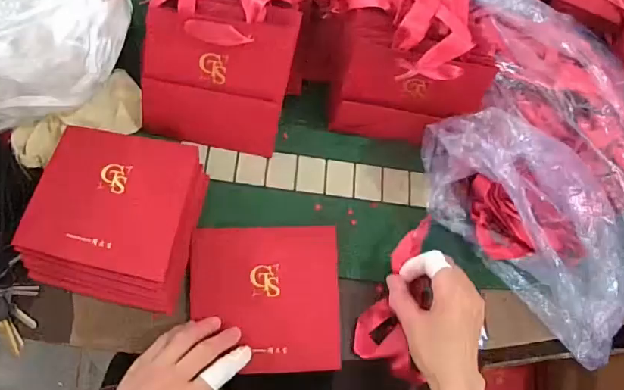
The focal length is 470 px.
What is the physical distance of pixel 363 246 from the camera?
0.463m

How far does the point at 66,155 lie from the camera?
399mm

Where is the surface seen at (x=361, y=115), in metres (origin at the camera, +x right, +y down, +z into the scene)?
(0.050, -0.079, 0.461)

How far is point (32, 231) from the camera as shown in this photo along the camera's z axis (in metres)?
0.353

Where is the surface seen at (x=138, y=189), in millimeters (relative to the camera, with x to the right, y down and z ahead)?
(-154, -4, 398)

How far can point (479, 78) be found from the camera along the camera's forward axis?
1.412ft

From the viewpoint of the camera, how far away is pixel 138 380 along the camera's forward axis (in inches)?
13.84

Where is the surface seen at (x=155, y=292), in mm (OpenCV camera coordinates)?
(-129, 83, 369)

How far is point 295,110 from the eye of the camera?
497mm

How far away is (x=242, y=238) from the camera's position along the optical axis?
44.3 cm

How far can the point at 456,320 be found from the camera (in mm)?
364

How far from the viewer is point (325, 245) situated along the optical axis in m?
0.453

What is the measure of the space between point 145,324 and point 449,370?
32.6cm

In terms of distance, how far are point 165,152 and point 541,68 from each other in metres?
0.421
